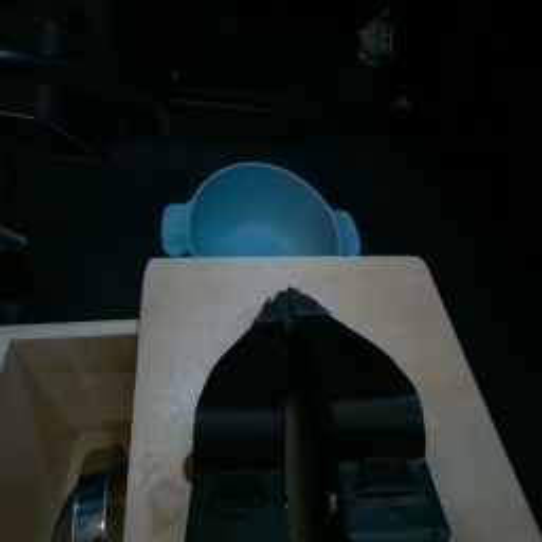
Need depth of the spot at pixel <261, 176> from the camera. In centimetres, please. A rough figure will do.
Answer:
22 cm
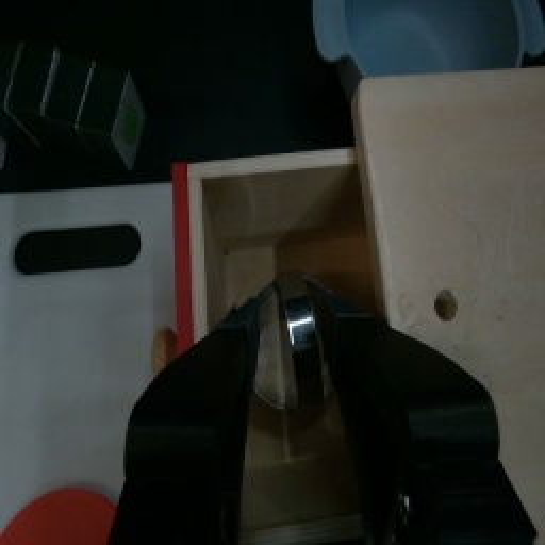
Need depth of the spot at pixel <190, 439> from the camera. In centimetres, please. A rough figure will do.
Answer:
7 cm
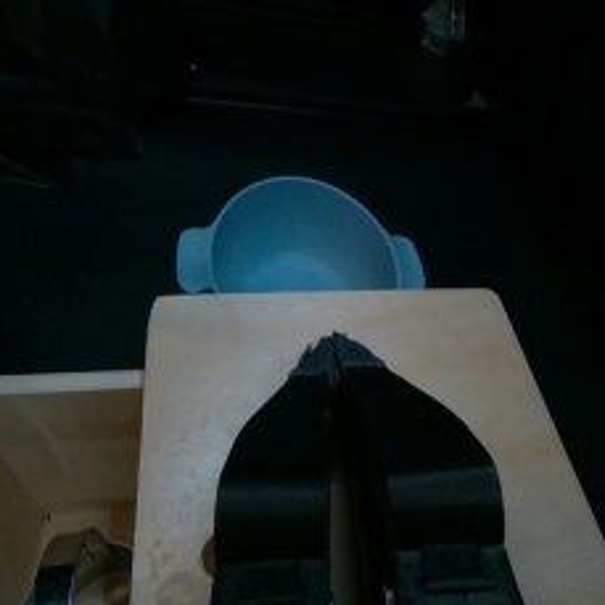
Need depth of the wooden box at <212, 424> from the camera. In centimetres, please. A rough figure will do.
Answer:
10 cm
